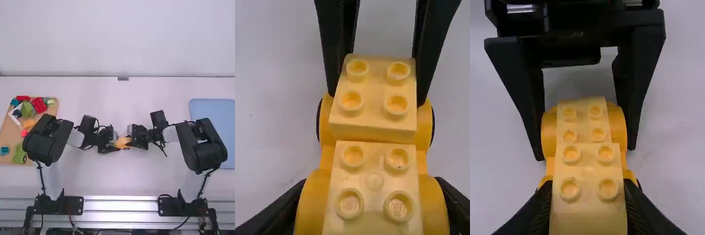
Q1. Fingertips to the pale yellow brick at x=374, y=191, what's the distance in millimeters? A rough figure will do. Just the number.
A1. 30

